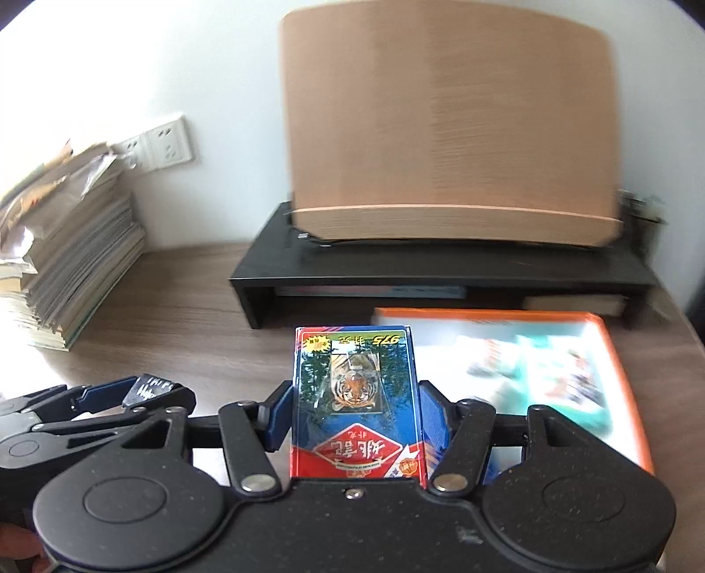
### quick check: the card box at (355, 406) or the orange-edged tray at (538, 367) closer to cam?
the card box

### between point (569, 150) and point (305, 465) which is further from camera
point (569, 150)

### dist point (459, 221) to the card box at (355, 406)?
about 10.1 in

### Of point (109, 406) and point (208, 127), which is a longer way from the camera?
point (208, 127)

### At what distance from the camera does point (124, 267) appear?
about 20.8 in

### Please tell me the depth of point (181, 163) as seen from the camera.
about 18.3 in

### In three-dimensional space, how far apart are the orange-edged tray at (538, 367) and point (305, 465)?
about 9.2 in

